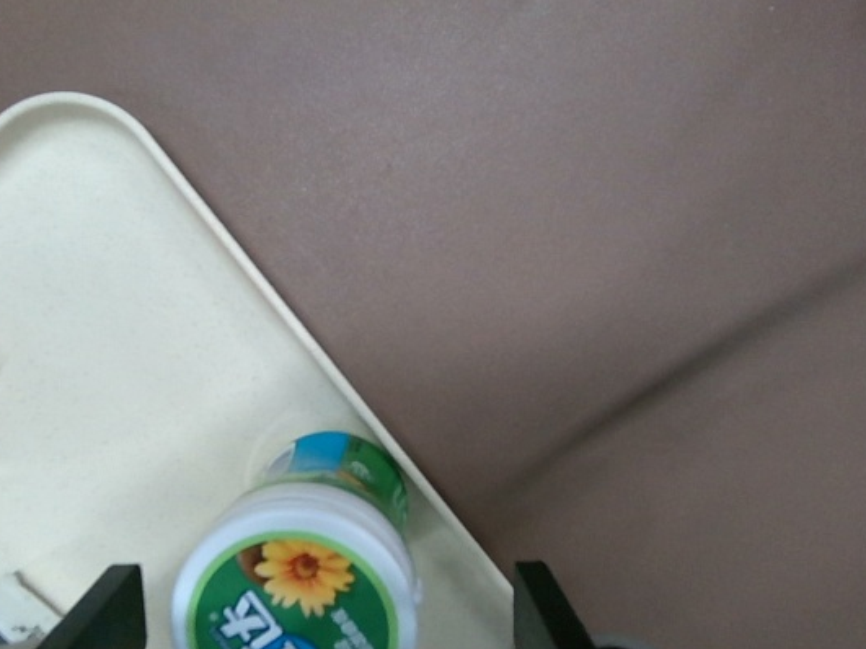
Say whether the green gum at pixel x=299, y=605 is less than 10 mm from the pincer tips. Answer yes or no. No
